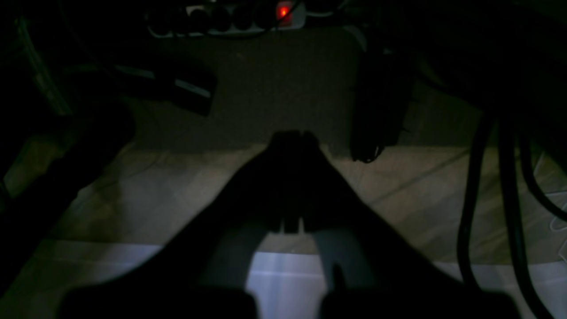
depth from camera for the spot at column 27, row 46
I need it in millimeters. 518
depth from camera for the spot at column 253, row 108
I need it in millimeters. 702
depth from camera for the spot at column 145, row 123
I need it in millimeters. 771
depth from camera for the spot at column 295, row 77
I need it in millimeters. 635
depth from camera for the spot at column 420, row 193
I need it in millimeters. 838
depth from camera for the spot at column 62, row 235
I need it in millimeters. 1217
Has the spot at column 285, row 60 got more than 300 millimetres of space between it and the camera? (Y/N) Y
